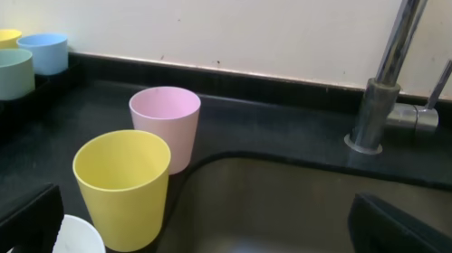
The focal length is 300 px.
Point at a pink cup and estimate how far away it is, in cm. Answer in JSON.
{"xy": [166, 127], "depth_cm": 29.9}
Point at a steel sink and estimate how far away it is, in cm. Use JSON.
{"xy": [283, 209], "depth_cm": 30.4}
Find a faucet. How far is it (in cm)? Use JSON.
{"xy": [396, 55], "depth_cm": 33.4}
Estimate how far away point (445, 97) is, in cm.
43.9
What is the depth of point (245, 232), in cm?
27.7
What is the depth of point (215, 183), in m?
0.33
